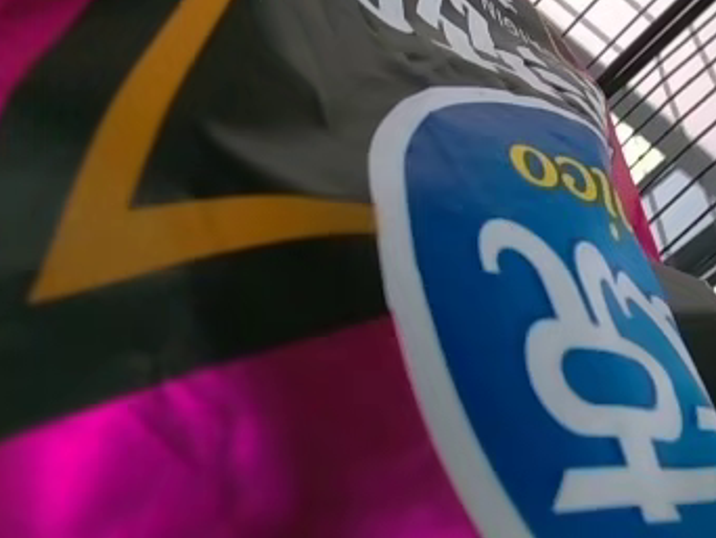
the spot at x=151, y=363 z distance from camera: 2.0 inches.
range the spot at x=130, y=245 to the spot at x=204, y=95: 0.6 inches.
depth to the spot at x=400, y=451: 2.2 inches.
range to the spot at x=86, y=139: 2.2 inches.
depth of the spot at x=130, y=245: 2.1 inches.
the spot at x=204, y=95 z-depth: 2.5 inches.
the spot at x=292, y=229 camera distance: 2.4 inches.
